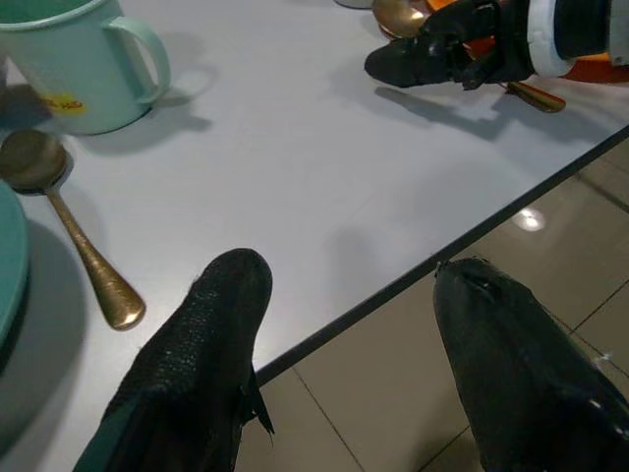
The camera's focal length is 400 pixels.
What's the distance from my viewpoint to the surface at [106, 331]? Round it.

Maybe 8 in.

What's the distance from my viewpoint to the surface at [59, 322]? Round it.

Maybe 8 in.

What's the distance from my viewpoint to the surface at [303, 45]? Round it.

Maybe 14 in.

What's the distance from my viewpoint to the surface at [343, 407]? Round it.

Maybe 33 in.

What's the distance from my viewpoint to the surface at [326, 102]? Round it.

Maybe 12 in.

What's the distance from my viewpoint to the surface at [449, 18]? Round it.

Maybe 9 in.

